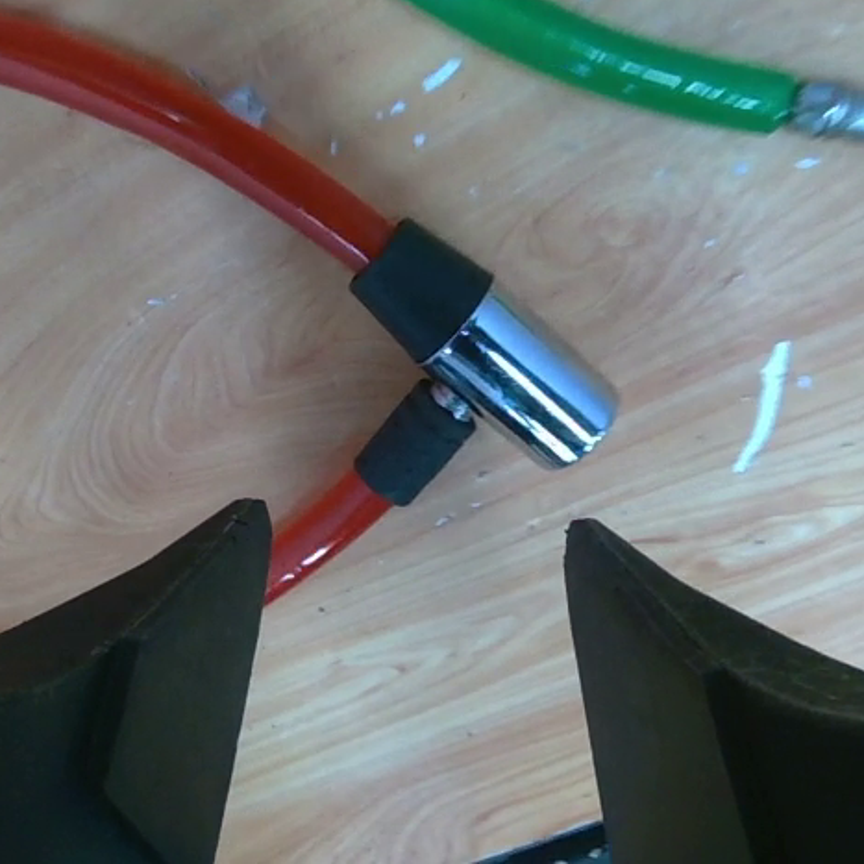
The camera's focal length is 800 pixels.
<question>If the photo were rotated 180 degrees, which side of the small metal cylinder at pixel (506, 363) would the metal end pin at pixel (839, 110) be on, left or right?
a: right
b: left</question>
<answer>b</answer>
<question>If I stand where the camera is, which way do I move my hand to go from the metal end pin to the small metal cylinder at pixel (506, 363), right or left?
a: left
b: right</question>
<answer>a</answer>
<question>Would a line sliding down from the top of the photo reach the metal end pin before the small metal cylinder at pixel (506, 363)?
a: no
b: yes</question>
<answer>b</answer>
